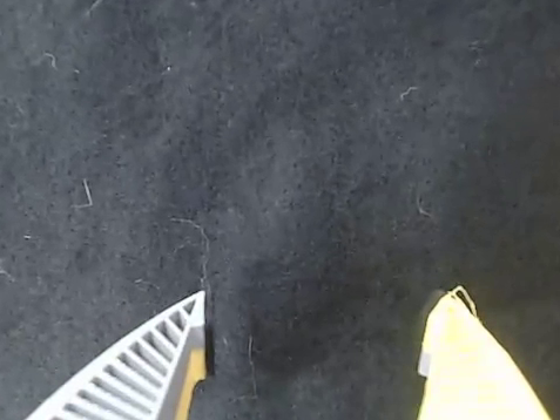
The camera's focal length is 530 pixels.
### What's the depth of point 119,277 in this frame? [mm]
149 mm

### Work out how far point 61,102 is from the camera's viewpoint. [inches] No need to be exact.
6 in

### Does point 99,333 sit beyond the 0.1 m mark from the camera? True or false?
true

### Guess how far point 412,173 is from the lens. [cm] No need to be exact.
14 cm

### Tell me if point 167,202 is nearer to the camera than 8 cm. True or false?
false

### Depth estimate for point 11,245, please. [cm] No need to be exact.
16 cm

